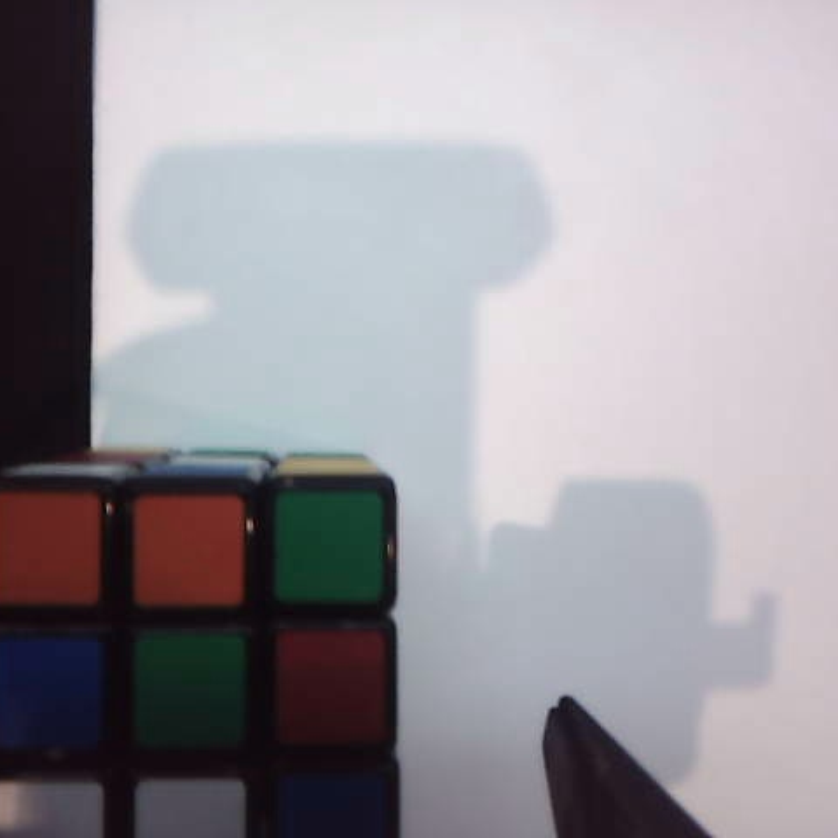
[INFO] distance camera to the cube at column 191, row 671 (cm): 10.8
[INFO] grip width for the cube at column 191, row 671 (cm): 1.5
